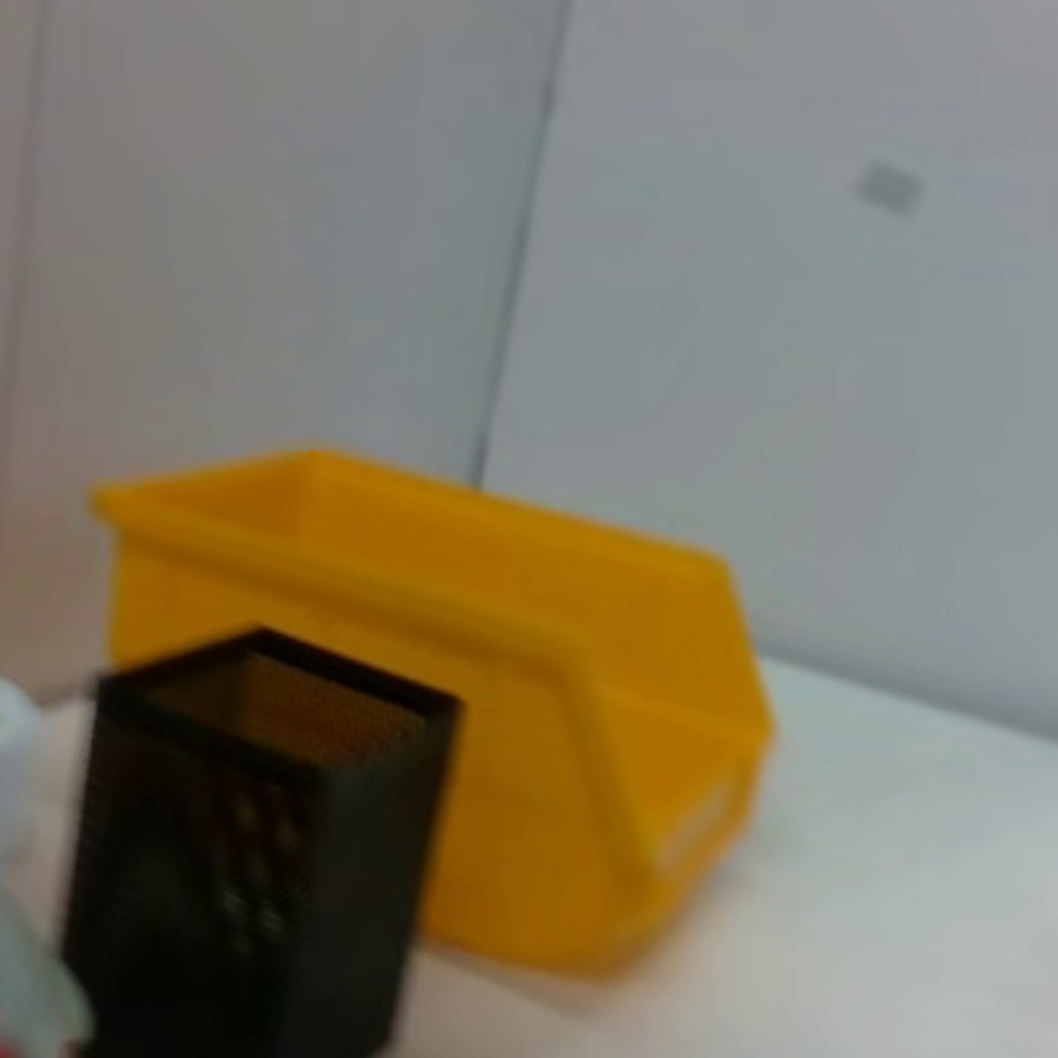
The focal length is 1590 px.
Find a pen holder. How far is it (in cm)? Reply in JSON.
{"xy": [263, 771], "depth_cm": 37.9}
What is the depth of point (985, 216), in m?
0.82
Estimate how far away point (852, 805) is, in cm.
70.2
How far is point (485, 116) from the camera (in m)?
0.84
